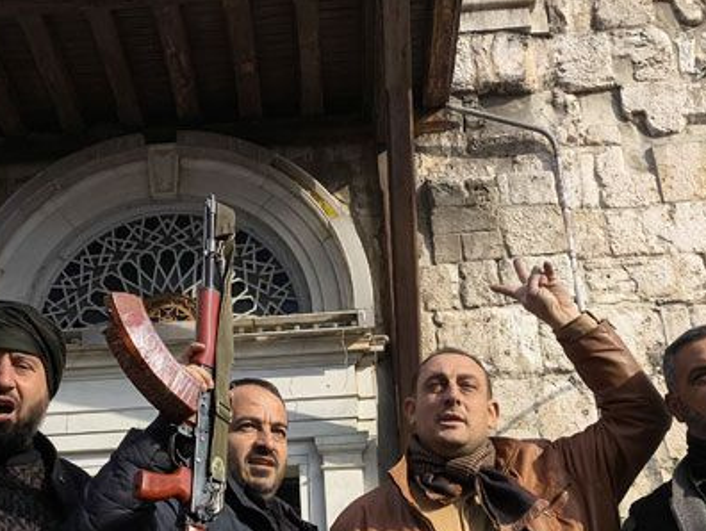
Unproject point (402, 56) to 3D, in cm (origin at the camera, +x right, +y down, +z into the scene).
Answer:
(24, -106, 566)

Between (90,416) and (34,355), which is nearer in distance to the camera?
(34,355)

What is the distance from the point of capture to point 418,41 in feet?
20.5

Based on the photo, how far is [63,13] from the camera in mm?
5604

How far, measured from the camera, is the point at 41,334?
8.17ft

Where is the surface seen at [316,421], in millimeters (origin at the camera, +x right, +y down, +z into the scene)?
(-205, 853, 6024)

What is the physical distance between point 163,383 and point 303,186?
14.6 feet

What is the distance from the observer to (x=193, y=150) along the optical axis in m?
6.67

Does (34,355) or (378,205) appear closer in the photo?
(34,355)

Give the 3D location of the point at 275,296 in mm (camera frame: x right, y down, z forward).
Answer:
(-467, 186, 6552)

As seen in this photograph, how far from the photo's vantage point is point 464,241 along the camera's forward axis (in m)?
6.54

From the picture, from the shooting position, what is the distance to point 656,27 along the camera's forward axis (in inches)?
281

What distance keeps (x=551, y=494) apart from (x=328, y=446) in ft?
10.6

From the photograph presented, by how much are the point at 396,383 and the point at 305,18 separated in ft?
6.60

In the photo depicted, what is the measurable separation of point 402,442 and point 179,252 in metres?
1.83

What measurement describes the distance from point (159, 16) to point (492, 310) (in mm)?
2462

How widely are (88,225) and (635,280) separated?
323 centimetres

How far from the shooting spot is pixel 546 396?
20.0 ft

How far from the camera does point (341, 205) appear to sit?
6.54m

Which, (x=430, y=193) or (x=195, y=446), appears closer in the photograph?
(x=195, y=446)

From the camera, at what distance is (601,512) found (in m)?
2.85
